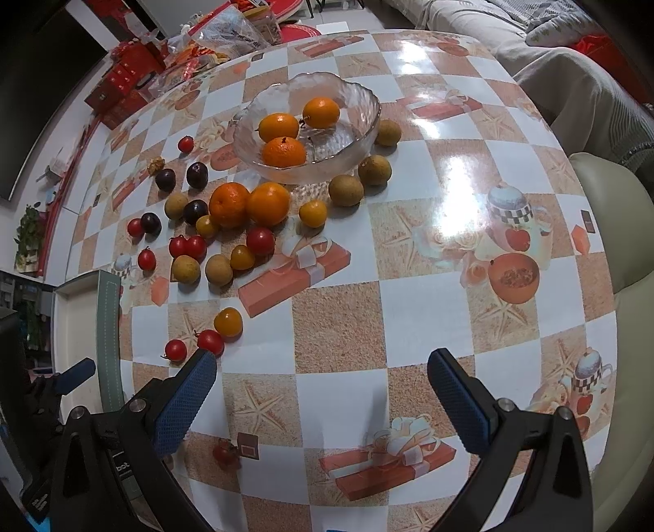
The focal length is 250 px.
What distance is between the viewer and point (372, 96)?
0.163m

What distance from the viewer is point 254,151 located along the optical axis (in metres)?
0.191

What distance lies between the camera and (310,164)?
16.3cm

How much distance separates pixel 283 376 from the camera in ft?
0.583

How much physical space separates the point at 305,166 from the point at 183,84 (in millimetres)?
402

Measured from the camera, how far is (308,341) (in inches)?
7.11

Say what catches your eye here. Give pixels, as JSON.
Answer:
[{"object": "glass bowl", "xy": [359, 135]}, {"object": "cream chair", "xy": [625, 261]}, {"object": "sofa", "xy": [572, 61]}]

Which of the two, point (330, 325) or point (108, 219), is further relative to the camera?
point (108, 219)

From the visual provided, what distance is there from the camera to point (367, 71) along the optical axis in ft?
0.754

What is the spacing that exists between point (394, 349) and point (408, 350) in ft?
0.035

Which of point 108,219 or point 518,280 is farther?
point 108,219

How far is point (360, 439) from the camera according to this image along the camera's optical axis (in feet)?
0.514

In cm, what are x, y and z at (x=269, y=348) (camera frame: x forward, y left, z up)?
(18.5, 3.9, -5.2)

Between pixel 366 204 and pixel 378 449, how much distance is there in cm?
19.1

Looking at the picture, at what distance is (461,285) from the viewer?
0.544 feet

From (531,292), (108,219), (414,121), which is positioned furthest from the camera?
(108,219)

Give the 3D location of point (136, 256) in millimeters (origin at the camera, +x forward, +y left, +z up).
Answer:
(241, 220, 27)

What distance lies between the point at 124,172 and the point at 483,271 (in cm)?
50.0
